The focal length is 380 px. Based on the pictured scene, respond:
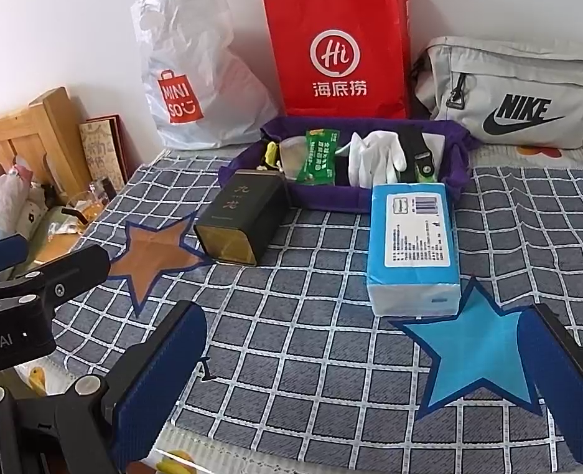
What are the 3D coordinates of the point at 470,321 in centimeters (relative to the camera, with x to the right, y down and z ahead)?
(17.6, 8.9, 34.9)

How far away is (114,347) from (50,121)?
816 mm

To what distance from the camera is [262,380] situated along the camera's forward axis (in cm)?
35.9

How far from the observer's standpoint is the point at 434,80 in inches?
22.46

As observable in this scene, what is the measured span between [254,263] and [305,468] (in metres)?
0.254

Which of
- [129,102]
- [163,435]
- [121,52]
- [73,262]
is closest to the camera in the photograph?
[73,262]

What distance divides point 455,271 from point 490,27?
1.703 feet

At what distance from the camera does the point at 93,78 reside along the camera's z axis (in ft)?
2.975

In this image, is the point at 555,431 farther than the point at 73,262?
Yes

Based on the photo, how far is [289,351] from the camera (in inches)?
14.73

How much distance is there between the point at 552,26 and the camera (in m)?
0.512

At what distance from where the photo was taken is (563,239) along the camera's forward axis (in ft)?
1.257

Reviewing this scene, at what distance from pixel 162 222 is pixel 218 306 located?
0.212 metres

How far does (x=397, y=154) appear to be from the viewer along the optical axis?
19.58 inches

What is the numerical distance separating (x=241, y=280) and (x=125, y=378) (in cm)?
37.5

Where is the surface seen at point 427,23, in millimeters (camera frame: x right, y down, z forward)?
(241, -395, 599)

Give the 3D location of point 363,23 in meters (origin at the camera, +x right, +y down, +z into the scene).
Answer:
(0.104, -0.336, 0.530)

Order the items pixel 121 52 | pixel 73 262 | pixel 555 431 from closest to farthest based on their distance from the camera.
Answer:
pixel 73 262 → pixel 555 431 → pixel 121 52

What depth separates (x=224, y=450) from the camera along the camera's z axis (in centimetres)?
31.0

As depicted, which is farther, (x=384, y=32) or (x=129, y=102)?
(x=129, y=102)

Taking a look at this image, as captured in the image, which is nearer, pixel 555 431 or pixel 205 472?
pixel 555 431

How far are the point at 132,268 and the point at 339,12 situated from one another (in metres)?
0.497

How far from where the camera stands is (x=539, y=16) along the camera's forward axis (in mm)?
510
